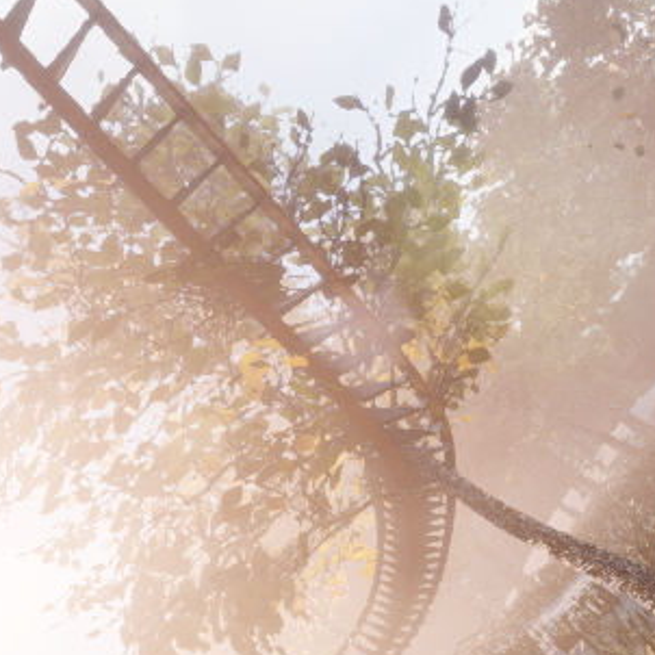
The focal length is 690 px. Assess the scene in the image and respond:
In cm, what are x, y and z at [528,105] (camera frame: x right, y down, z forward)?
(2063, -2292, 7800)

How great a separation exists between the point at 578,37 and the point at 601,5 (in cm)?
352

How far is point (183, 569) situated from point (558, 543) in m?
8.67

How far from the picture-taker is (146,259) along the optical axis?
1684 centimetres

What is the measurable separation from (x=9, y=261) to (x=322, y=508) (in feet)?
30.1

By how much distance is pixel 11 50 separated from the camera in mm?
10620

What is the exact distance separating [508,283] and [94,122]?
45.2ft

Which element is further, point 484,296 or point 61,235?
point 484,296

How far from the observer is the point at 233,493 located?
12517 mm

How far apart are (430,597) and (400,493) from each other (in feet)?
39.0

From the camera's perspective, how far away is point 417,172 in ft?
56.6

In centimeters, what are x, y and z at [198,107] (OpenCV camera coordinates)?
(-321, -525, 1715)

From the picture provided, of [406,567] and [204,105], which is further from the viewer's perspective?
[406,567]

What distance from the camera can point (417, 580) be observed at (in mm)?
23977

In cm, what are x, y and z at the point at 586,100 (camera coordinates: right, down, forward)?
(2247, -1960, 6603)

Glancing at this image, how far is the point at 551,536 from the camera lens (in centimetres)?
1558

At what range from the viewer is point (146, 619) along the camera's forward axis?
14.4 meters

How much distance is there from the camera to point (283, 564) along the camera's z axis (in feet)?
51.8

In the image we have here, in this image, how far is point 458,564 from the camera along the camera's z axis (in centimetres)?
5909

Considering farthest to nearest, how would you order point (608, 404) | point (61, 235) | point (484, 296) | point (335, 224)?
point (608, 404) → point (484, 296) → point (335, 224) → point (61, 235)

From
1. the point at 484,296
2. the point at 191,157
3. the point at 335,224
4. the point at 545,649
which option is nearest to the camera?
the point at 335,224

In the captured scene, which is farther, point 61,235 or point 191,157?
point 191,157

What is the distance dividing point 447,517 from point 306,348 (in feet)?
30.0
